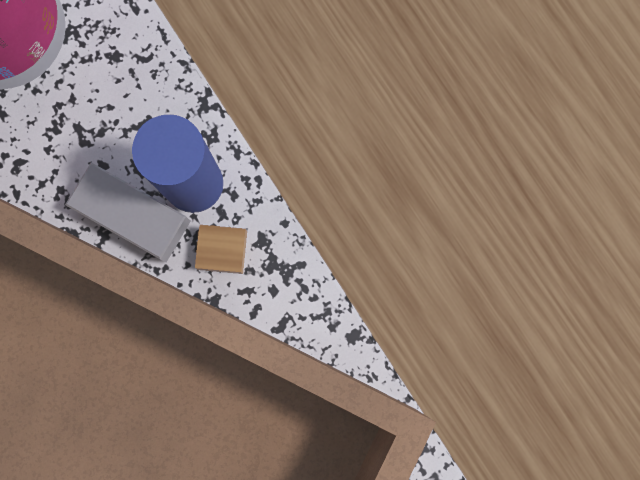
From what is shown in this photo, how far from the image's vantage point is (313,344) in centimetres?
45.1

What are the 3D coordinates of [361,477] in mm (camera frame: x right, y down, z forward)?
(19, 110, 417)

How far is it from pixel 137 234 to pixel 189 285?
3.8 centimetres

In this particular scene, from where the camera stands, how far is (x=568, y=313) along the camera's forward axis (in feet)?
3.940

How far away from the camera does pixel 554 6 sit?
49.17 inches

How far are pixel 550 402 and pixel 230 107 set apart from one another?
0.583 m

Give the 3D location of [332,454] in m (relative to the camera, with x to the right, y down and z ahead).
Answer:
(0.006, 0.105, 0.442)

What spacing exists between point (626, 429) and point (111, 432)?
911 millimetres

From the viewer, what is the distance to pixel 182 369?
0.446 meters

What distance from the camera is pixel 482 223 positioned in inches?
47.78

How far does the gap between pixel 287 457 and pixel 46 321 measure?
0.451 ft

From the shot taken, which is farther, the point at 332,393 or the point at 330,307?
the point at 330,307

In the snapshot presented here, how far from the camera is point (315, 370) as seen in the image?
1.230 ft

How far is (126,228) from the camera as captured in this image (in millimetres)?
437

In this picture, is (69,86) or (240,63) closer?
(69,86)

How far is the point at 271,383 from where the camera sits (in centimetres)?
44.5

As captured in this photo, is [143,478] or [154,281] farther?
[143,478]
